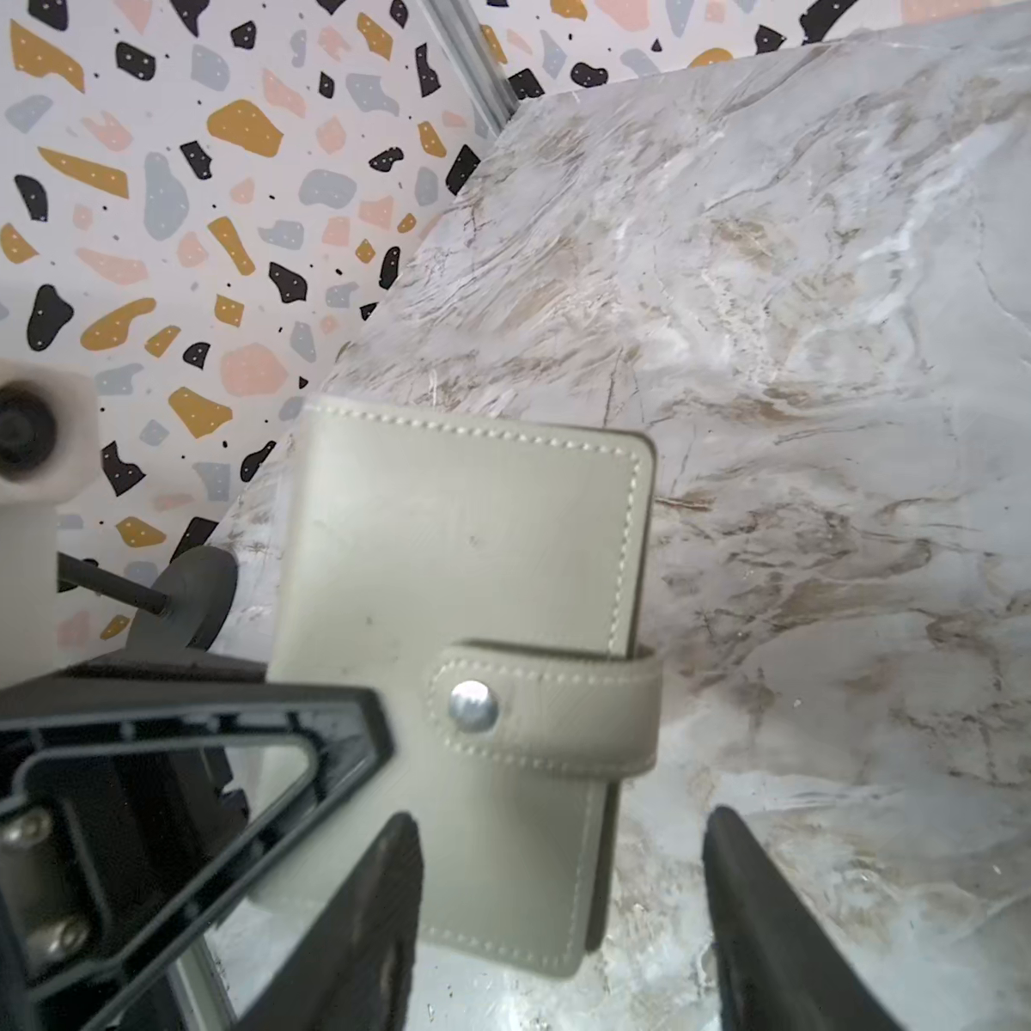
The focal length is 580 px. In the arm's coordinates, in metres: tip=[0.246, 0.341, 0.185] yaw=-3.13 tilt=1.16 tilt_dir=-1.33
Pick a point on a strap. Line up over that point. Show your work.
Strap: at (554, 714)
Where the gripper would land: (620, 861)
Offset right in the picture ≈ -0.003 m
Offset up in the picture ≈ 0.022 m
Picture right, in the arm's axes = (cos(yaw), sin(yaw)) = (cos(-3.13), sin(-3.13)) = (-1.000, -0.012)
Picture up, in the arm's axes = (-sin(yaw), cos(yaw)) = (0.012, -1.000)
Move = offset right · picture right + offset up · picture up = -0.003 · (-1.000, -0.012) + 0.022 · (0.012, -1.000) = (0.003, -0.022) m
Target = tip + move = (0.246, 0.341) + (0.003, -0.022) = (0.249, 0.319) m
Length of the move = √(0.003² + (-0.022)²) = 0.022 m
Lined up before the move (within 0.02 m)? 0.022 ≥ 0.02, so no
